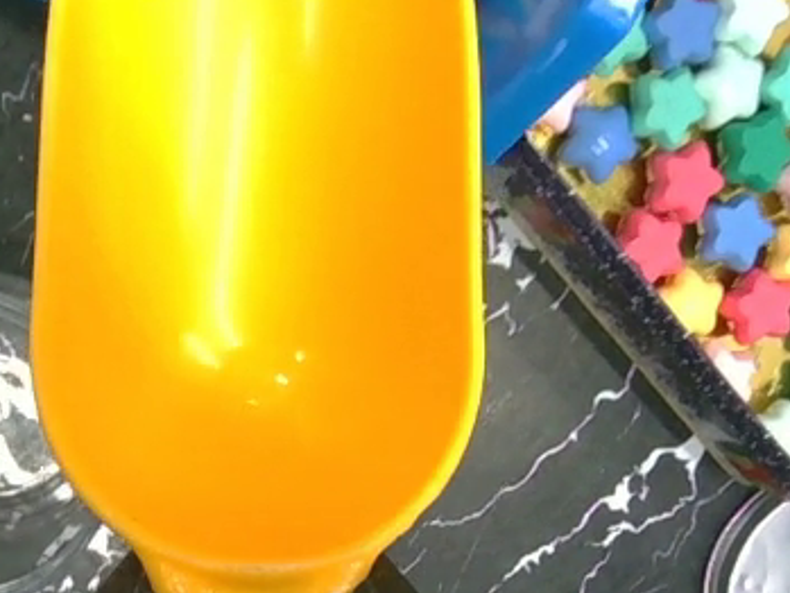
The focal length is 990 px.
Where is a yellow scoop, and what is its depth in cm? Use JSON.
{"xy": [259, 182], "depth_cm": 13.9}
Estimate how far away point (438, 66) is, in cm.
13.1
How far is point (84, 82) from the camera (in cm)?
13.2
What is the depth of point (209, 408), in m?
0.134
